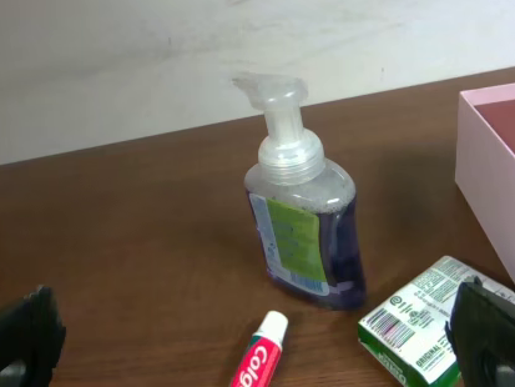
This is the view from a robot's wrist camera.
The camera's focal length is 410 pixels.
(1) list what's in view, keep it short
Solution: pump bottle, red tube, green and white packet, pink box, black gripper tips
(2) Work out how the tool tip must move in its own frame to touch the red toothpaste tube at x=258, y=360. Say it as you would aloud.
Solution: right zero inches, down six inches, forward four inches
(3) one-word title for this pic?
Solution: Toiletries
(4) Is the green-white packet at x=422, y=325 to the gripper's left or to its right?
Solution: right
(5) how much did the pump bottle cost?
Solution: can't tell from the photo
